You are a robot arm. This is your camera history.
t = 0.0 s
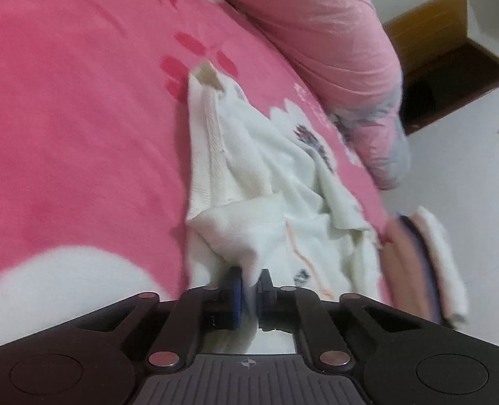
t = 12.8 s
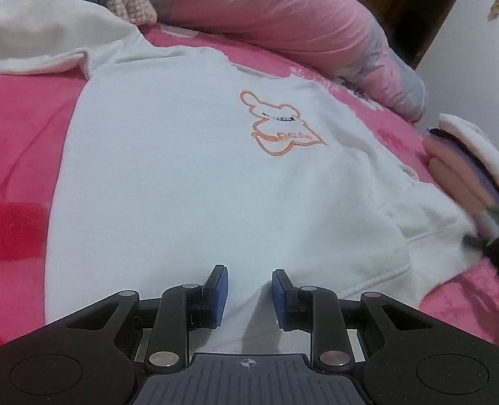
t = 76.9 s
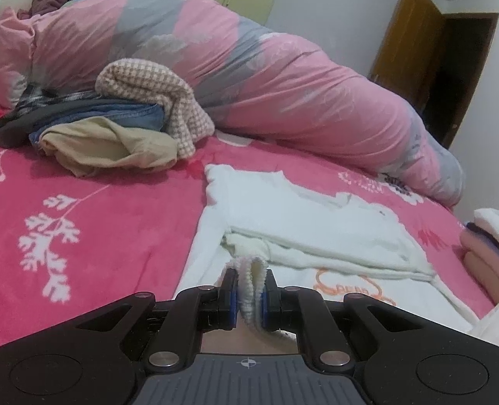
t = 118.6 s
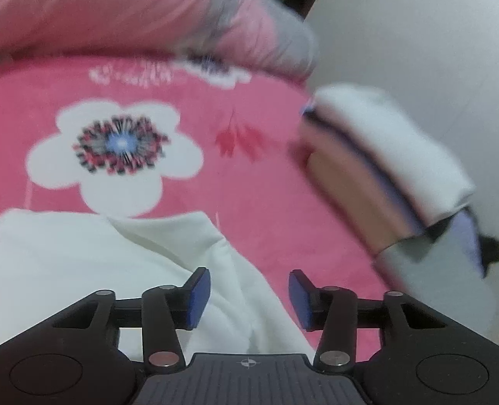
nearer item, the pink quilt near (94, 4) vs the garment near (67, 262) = garment
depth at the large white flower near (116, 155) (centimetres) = 33.6
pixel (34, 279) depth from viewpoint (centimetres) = 17.9
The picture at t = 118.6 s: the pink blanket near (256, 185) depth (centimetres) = 41.2
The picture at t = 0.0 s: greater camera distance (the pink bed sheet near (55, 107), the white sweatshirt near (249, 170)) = white sweatshirt
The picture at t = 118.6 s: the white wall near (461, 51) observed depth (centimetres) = 90.7
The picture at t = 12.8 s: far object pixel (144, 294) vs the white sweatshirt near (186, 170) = white sweatshirt near (186, 170)
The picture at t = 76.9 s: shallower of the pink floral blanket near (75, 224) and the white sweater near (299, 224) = pink floral blanket
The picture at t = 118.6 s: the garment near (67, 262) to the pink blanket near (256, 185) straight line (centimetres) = 28.1
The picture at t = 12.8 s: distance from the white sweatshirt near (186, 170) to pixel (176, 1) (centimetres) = 54.8
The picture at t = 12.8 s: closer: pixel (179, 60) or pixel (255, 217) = pixel (255, 217)
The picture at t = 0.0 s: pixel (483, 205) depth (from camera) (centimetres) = 125.5
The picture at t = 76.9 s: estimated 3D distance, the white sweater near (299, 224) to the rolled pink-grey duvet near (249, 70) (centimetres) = 38.6
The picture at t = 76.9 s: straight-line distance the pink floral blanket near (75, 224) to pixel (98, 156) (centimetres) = 13.1
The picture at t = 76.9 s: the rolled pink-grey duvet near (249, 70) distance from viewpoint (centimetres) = 61.8
